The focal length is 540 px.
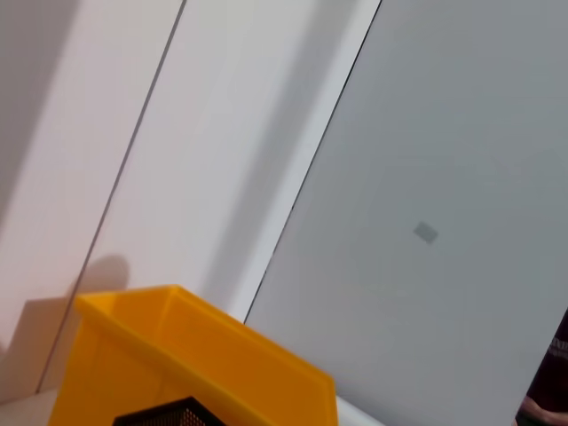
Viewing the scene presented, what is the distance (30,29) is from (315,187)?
21.22 inches

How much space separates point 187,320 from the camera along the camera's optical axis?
20.64 inches

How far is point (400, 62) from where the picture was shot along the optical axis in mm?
804

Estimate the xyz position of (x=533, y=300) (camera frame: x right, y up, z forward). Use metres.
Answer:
(0.346, -0.115, 0.738)

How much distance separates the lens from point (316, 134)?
82.4 cm

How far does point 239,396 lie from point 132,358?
0.442 feet

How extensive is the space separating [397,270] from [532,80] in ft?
1.050

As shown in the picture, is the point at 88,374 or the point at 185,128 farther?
the point at 185,128

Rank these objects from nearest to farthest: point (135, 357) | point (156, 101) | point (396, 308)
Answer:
point (135, 357) < point (156, 101) < point (396, 308)

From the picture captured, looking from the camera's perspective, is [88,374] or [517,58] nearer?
[88,374]

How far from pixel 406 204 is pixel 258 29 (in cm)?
35.2

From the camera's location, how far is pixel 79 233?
47.0 cm

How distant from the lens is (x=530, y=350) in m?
0.737

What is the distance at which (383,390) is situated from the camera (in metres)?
0.799

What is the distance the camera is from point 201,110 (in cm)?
55.1

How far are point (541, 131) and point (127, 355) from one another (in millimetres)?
618

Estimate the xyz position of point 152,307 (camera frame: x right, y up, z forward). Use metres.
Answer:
(-0.119, -0.087, 0.511)

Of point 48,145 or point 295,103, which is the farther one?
point 295,103

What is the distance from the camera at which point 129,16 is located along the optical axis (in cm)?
42.4

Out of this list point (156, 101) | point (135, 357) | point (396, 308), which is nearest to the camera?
point (135, 357)

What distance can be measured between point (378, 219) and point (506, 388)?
0.945 feet

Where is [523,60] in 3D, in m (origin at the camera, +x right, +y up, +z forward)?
(0.335, 0.213, 0.748)

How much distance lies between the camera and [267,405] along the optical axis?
489 millimetres
